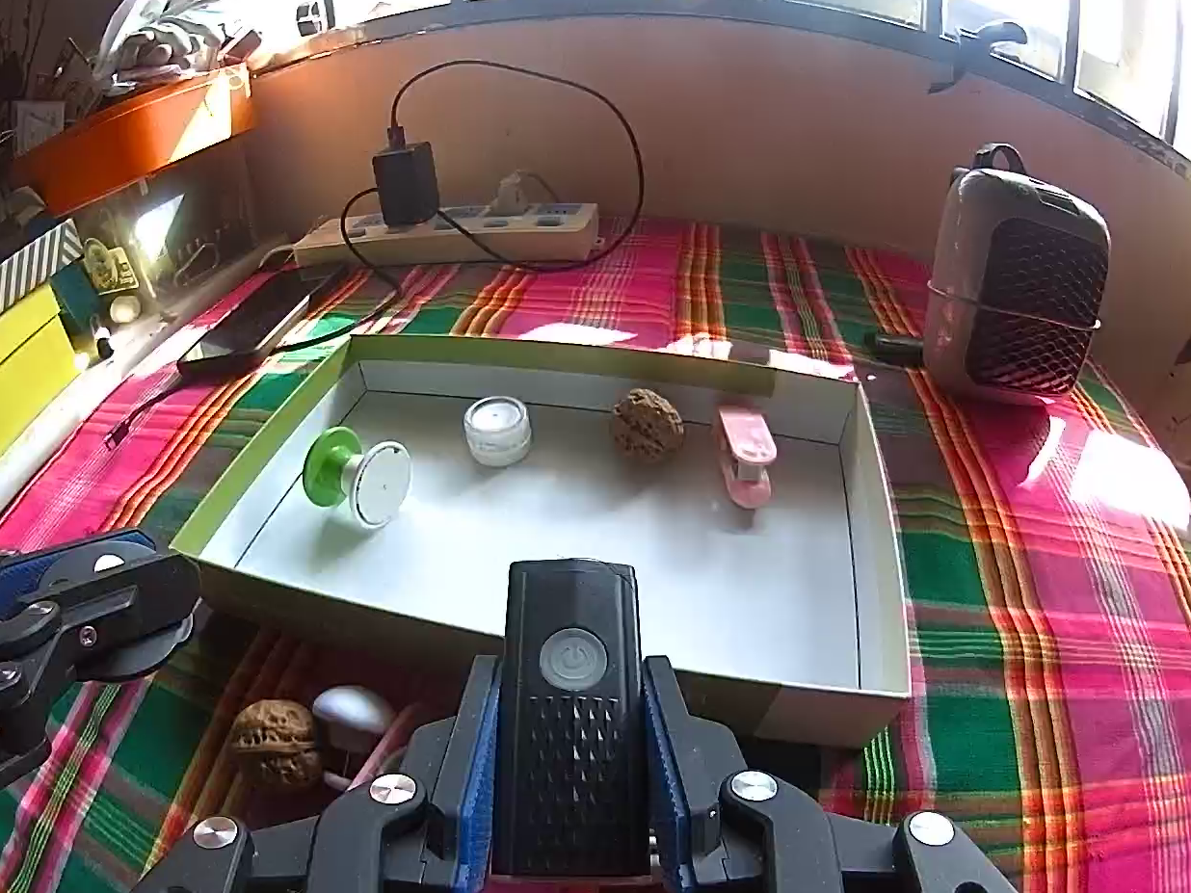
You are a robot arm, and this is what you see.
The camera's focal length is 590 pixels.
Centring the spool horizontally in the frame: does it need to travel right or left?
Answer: right
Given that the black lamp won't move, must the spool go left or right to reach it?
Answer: right
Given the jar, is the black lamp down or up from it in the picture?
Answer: down
